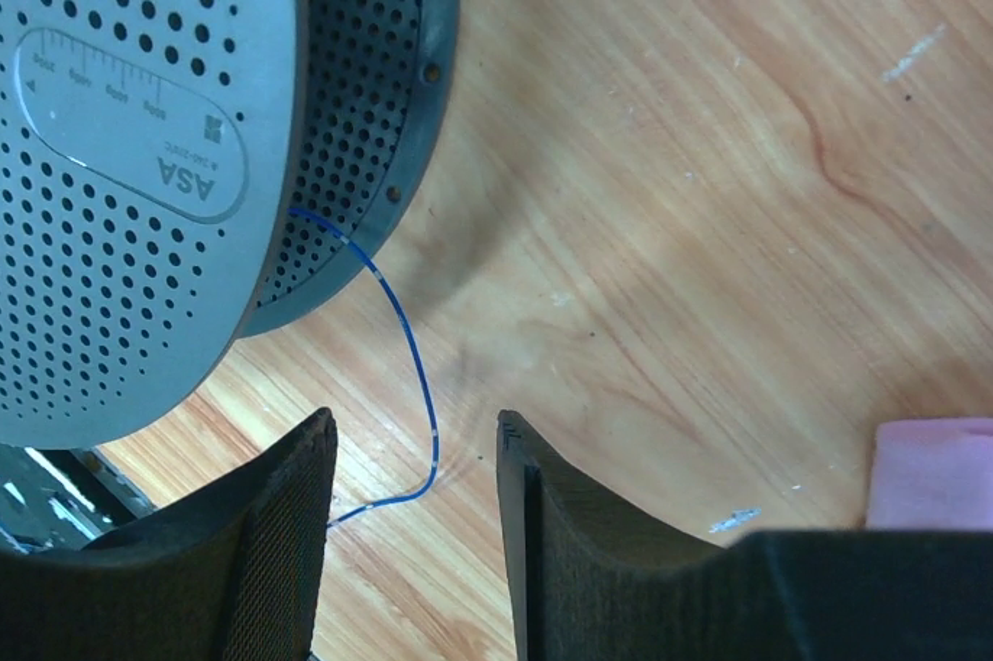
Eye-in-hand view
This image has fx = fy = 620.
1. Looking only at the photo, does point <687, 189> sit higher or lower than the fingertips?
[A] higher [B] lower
A
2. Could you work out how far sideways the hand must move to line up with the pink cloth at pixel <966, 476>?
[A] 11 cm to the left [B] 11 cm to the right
B
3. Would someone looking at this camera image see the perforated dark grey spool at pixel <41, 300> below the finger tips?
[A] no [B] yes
A
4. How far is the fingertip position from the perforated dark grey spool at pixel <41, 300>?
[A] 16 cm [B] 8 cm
B
